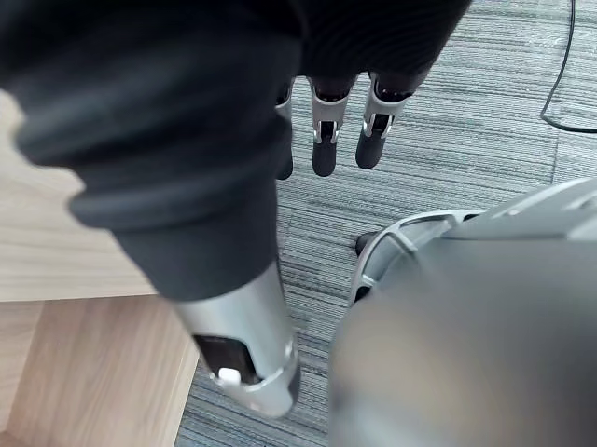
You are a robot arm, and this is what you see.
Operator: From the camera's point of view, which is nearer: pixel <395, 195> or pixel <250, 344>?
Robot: Pixel <250, 344>
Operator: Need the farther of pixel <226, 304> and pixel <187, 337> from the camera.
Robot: Pixel <187, 337>
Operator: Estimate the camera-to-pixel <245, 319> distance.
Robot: Approx. 7 centimeters
